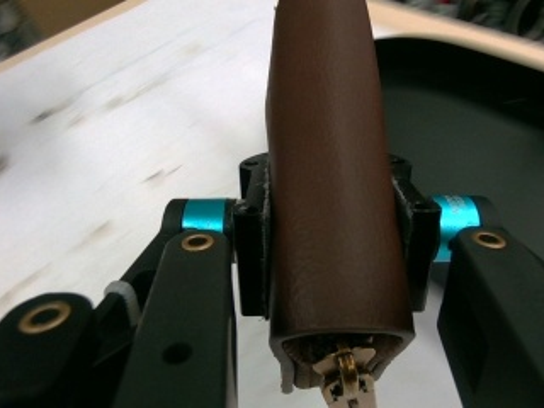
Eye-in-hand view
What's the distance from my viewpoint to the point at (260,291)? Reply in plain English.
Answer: From where the picture was taken, the point at (260,291) is about 90 mm away.
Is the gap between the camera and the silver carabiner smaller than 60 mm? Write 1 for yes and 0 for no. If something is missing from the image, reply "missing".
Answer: missing
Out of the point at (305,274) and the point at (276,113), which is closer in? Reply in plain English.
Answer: When the point at (305,274) and the point at (276,113) are compared by distance to the camera, the closer is the point at (305,274).
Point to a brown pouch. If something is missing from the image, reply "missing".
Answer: (332,170)
